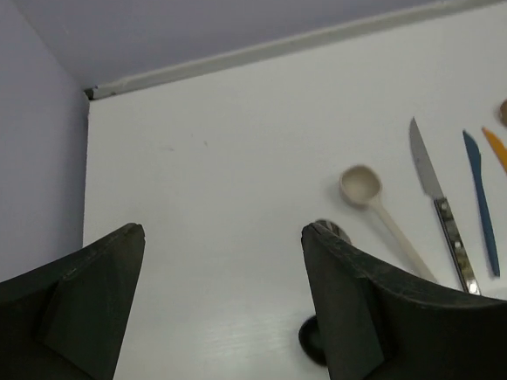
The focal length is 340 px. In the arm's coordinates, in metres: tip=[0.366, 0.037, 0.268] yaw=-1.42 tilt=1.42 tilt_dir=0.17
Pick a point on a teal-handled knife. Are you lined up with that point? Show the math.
Teal-handled knife: pixel (474, 156)
Where the gripper would land, going straight down: (269, 320)
Error right in the image ~ 0.264 m
Error up in the image ~ 0.178 m
Image right, in the arm's axes = (cos(yaw), sin(yaw)) = (cos(-1.42), sin(-1.42)) = (0.150, -0.989)
Image up, in the arm's axes = (-sin(yaw), cos(yaw)) = (0.989, 0.150)
Move = error right * image right + error up * image up = 0.264 * (0.150, -0.989) + 0.178 * (0.989, 0.150) = (0.216, -0.234) m
Goal = tip + move = (0.366, 0.037) + (0.216, -0.234) = (0.582, -0.197) m
Distance to move = sqrt(0.216**2 + (-0.234)**2) = 0.318 m
Lined up (within 0.02 m)? 0.318 >= 0.02, so no
